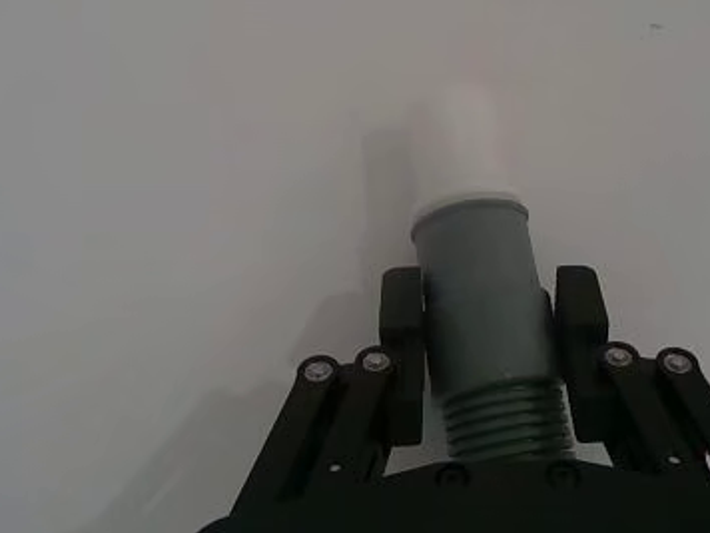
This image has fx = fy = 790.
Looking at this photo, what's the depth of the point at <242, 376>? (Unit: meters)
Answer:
0.177 m.
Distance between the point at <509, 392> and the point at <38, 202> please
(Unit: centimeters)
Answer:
11.5 cm.
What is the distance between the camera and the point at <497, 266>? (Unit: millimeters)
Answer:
150 mm.
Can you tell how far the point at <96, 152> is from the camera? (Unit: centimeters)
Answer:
19.2 cm.
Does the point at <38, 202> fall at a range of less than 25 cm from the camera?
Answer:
Yes.
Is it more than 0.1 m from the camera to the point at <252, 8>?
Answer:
Yes.
